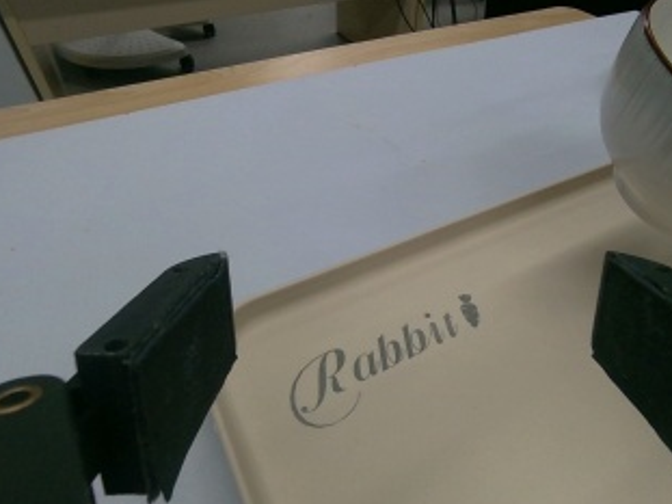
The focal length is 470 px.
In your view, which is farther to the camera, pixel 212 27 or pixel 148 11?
pixel 212 27

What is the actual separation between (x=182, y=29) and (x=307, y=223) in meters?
2.051

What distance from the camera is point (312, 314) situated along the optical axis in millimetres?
231

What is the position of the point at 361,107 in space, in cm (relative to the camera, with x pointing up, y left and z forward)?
(11.7, -2.2, 37.9)

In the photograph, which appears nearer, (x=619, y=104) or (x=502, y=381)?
(x=619, y=104)

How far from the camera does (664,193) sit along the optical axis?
167 millimetres

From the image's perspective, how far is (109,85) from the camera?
5.418 ft

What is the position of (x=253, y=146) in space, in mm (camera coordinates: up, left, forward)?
(76, 58, 341)

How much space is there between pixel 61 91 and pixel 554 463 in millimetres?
1669

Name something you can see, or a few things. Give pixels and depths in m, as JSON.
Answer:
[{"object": "beige tray", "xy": [511, 422], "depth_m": 0.188}]

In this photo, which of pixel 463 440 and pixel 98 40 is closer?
pixel 463 440

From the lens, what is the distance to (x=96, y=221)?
285mm

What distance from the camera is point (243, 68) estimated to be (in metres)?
0.471

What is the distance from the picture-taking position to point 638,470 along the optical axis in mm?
173

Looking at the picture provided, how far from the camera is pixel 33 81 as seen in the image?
1202mm

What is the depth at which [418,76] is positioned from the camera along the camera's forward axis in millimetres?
420

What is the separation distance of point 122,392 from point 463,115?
35.4 centimetres

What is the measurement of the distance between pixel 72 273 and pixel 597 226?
0.298 metres
